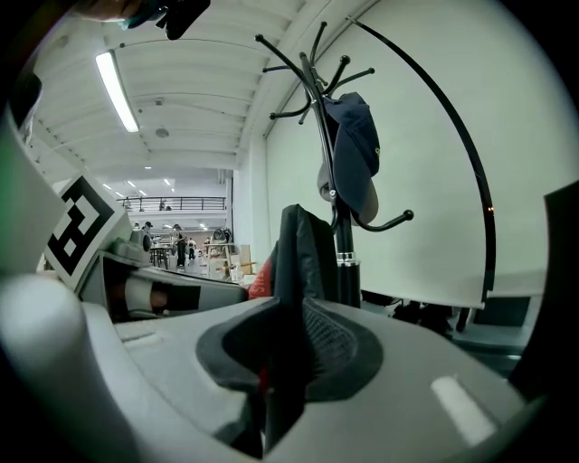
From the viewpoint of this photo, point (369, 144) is 0.17 meters away.
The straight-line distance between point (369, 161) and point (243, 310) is 0.25 meters.
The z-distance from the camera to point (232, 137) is 2.06 meters.
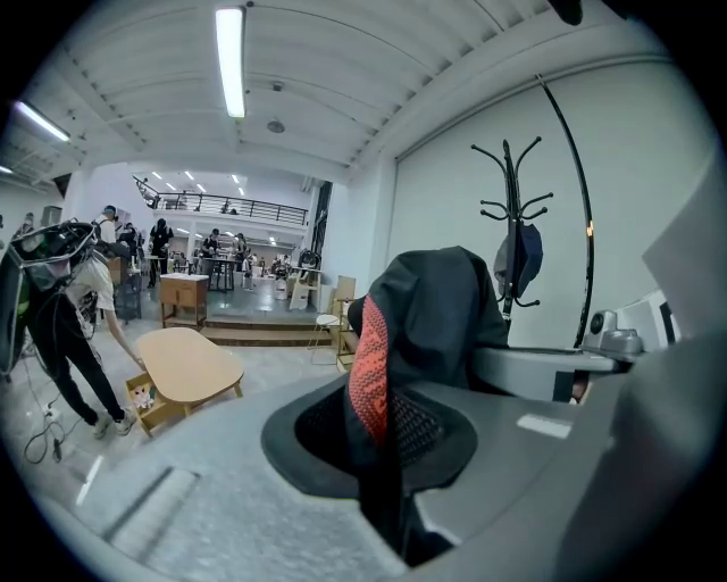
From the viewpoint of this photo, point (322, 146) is 2.09 meters away.
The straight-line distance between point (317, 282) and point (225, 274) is 2.45 meters.
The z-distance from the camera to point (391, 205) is 1.91 meters.
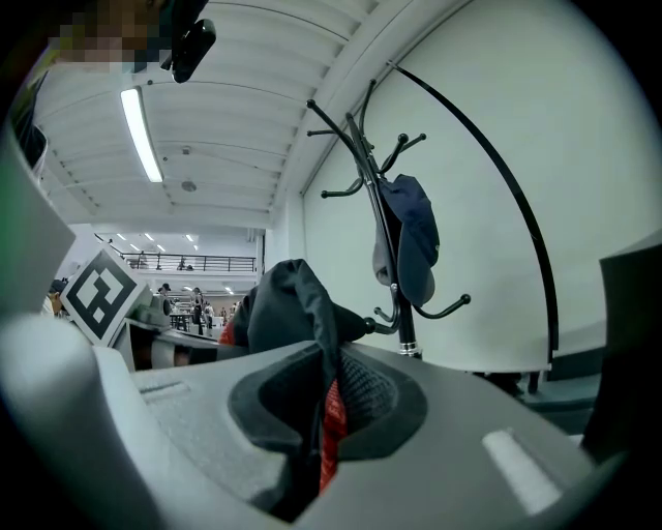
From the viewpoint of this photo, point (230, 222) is 2.50 meters away.
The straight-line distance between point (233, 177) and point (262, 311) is 2.54 meters.
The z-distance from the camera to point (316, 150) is 1.45 meters.
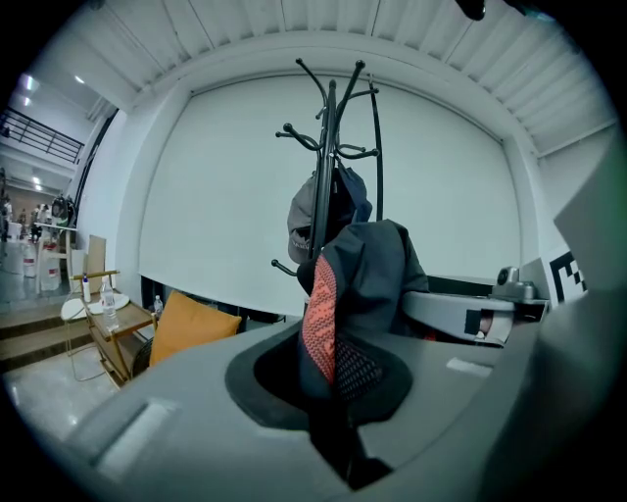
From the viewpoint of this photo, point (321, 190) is 0.35 meters away.
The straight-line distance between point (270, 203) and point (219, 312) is 0.58 meters.
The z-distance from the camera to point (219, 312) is 0.54 meters.
